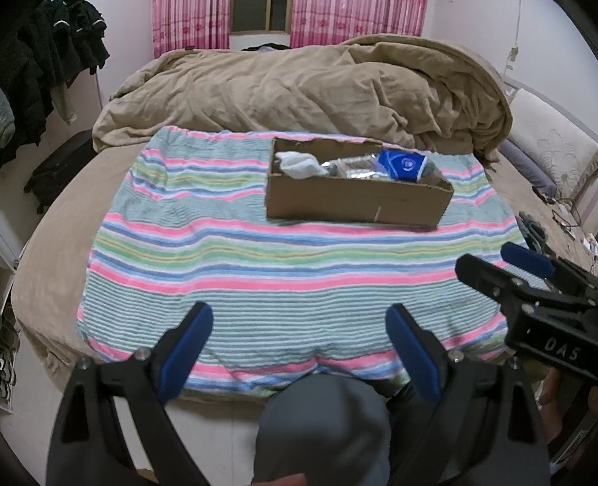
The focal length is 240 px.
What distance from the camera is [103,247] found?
0.23m

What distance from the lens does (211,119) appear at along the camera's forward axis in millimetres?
471

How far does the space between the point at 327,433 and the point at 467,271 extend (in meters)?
0.16

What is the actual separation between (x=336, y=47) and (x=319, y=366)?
825mm

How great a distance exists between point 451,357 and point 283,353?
15.4cm

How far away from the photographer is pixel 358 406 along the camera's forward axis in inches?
6.62

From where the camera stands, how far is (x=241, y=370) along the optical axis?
0.19 m

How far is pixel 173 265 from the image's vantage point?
0.856 ft

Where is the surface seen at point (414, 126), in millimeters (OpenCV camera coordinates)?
(291, -291, 486)

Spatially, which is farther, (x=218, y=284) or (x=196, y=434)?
(x=196, y=434)

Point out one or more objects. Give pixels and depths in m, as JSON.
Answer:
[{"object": "long cardboard box", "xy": [356, 204], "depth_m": 0.285}, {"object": "striped towel", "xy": [284, 264], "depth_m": 0.253}, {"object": "white sock", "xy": [301, 164], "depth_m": 0.236}, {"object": "blue packet", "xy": [402, 164], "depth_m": 0.285}, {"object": "rumpled tan duvet", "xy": [318, 95], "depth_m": 0.449}]

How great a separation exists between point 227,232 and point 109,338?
7.43 inches

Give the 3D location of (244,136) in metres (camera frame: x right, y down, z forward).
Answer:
(-0.111, -0.219, 0.438)

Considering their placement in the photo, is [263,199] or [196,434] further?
[196,434]

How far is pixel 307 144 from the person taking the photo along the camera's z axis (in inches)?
13.67

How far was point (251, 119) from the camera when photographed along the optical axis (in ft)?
1.57

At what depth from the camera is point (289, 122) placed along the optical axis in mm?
477

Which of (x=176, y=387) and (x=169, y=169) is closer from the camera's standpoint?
(x=176, y=387)
